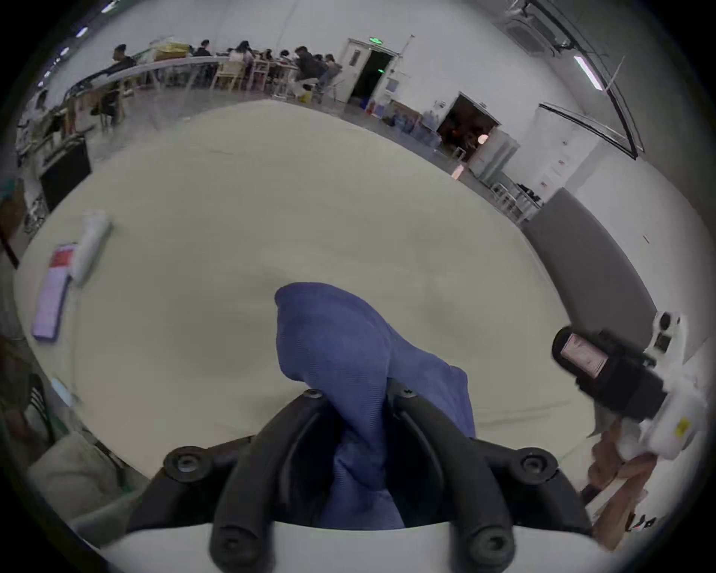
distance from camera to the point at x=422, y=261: 42.1 cm.
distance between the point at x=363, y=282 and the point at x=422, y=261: 16.6 cm.
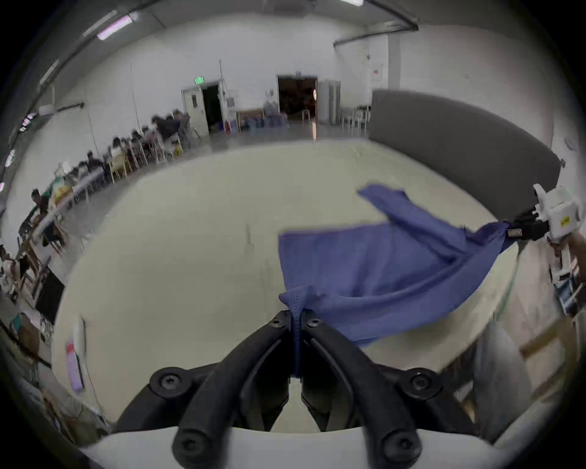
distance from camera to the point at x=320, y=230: 43.7 cm.
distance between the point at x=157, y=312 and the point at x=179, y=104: 723.2 cm.
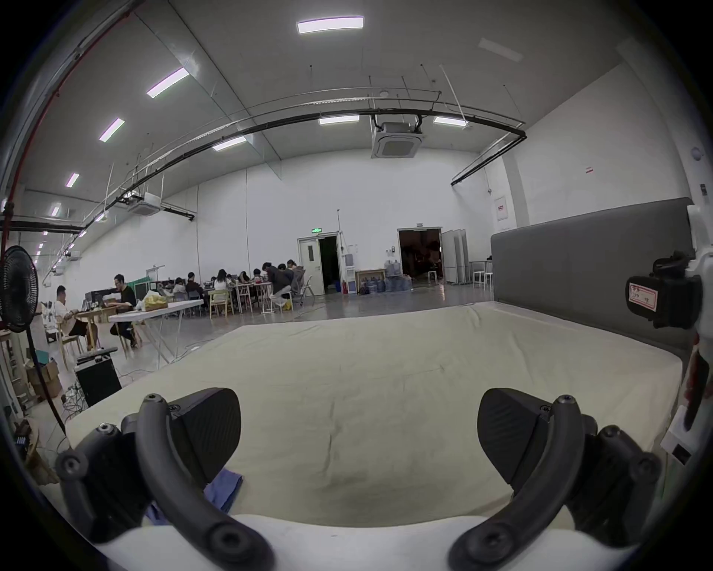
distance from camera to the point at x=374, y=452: 31.6 cm.
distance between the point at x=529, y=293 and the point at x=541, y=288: 11.7 cm.
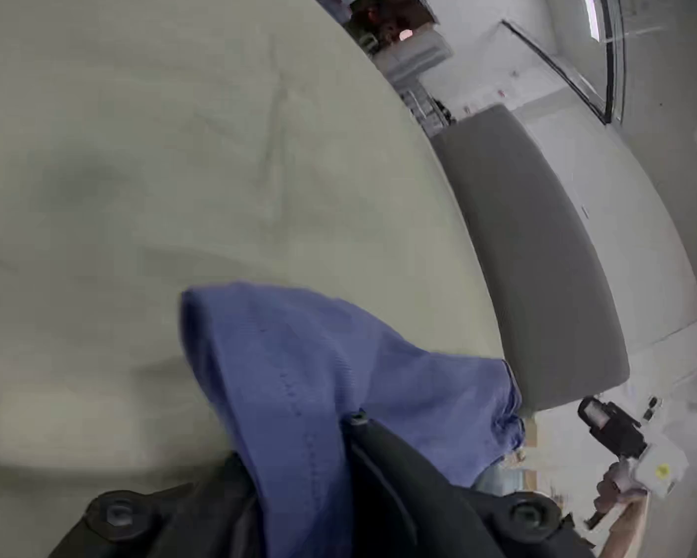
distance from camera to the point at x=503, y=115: 120.4 cm.
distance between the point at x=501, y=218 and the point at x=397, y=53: 647.7 cm.
